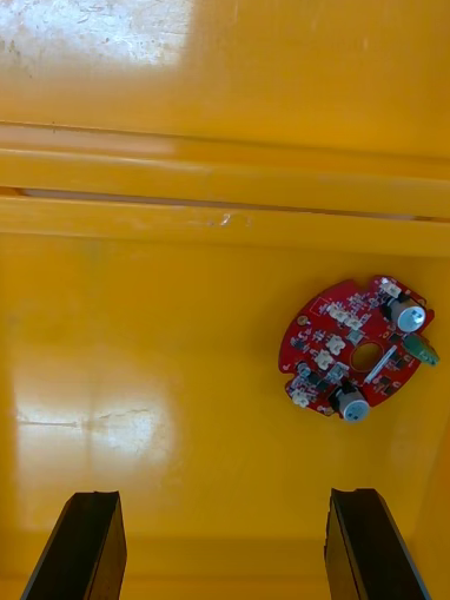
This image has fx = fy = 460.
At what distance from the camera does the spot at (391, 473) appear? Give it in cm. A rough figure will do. ~32 cm.
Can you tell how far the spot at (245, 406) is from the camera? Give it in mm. ~289 mm.
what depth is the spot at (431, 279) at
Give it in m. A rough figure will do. ~0.26 m.
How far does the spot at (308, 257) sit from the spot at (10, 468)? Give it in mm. ~233 mm.
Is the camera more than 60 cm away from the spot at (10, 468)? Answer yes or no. No.
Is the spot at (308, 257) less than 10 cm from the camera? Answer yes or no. No.
